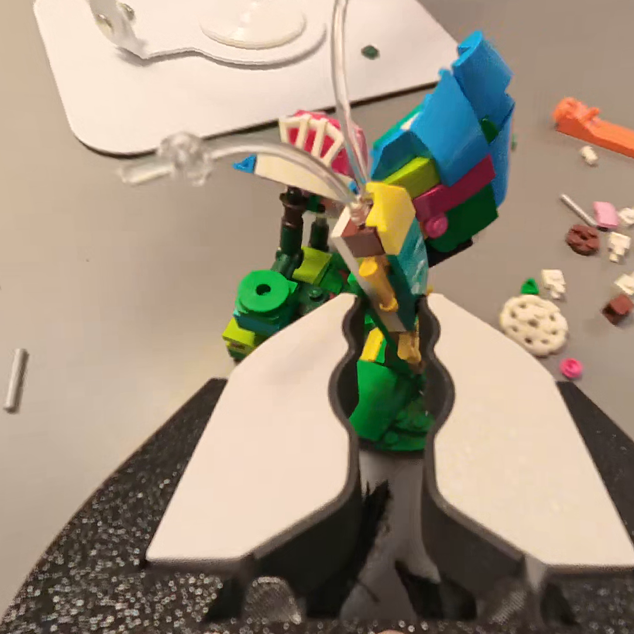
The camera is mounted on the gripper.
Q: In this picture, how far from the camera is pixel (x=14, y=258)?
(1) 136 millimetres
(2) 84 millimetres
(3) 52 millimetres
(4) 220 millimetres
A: 4
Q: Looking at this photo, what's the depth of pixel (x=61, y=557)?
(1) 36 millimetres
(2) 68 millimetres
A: 2
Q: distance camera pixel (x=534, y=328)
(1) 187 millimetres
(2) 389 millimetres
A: 1
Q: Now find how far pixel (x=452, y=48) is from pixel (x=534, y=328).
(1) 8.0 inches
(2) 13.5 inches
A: 1
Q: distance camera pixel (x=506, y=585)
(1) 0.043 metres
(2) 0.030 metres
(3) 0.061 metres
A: 3
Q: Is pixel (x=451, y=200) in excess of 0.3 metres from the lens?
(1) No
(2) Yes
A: 1
